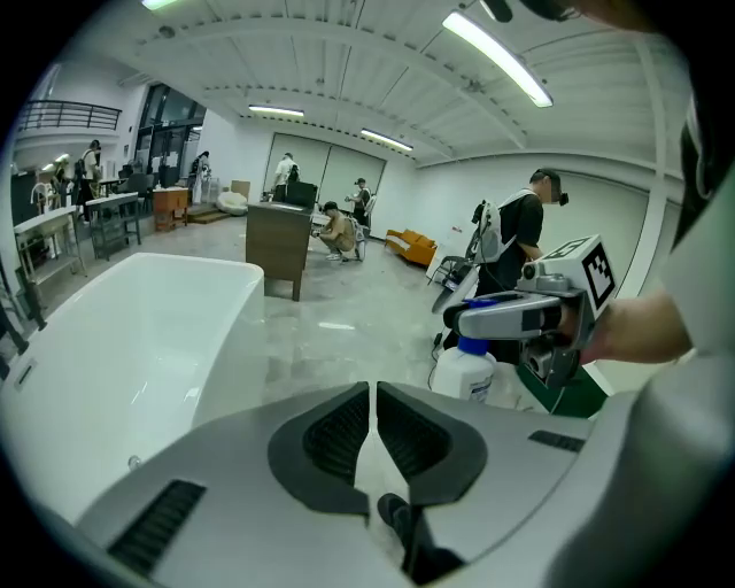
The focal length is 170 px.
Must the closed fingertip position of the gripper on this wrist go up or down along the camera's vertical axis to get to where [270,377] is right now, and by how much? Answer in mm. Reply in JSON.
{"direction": "down", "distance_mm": 387}

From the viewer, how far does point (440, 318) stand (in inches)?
80.58

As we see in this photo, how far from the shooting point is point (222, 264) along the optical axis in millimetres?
594

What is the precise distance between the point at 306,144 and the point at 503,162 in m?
4.878

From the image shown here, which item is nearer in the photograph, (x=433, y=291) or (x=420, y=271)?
(x=433, y=291)

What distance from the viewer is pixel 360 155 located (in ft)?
13.799

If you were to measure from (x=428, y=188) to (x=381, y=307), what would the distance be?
418.7 cm

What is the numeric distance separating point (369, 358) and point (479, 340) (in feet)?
3.633

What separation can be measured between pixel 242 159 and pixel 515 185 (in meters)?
6.568

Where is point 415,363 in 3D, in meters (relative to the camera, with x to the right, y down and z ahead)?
(0.327, 0.511, 1.248)

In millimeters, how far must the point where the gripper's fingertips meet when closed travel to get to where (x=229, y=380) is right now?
468

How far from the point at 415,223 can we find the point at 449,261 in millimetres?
2232

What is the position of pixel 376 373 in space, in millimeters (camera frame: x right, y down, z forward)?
(27, 503, 1069)

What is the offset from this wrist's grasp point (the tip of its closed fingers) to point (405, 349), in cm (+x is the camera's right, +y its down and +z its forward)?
(26.8, 38.1, 125.1)

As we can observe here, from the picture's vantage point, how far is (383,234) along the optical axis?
209.59 inches

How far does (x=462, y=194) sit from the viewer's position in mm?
3185

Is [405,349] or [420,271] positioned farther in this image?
[420,271]

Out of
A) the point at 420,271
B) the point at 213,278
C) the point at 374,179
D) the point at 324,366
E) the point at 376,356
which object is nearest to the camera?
the point at 213,278

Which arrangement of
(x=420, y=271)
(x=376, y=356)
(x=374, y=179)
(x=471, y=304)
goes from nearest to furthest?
(x=471, y=304) → (x=376, y=356) → (x=420, y=271) → (x=374, y=179)

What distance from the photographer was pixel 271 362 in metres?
0.893

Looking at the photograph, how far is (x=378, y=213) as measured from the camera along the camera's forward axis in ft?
16.580

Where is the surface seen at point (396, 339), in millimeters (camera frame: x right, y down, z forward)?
(213, 370, 1454)

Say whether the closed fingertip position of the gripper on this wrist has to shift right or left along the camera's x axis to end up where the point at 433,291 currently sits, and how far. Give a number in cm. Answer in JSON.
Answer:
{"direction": "right", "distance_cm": 105.3}

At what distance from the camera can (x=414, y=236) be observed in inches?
170.58

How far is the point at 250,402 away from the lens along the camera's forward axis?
20.13 inches

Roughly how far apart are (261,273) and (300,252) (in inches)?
27.87

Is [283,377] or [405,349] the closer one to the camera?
[283,377]
